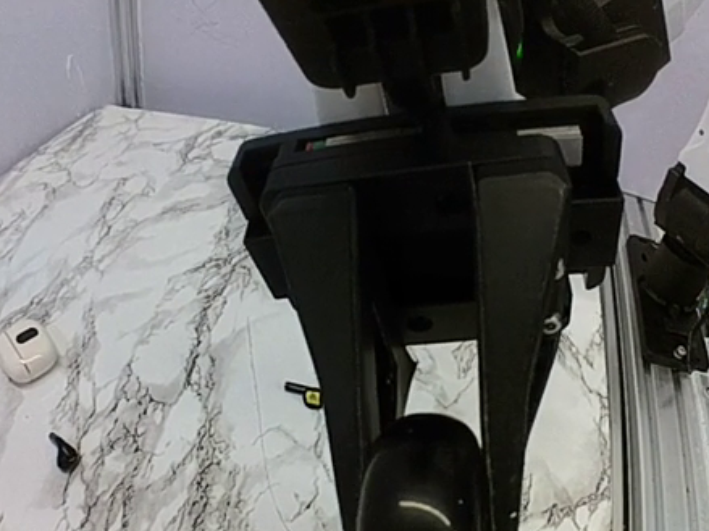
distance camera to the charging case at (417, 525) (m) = 0.074
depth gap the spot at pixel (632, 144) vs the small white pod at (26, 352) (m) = 0.269
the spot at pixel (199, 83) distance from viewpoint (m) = 0.772
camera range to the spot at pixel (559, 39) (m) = 0.181
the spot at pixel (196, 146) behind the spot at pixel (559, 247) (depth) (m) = 0.552
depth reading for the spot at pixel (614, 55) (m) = 0.183
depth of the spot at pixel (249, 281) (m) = 0.464
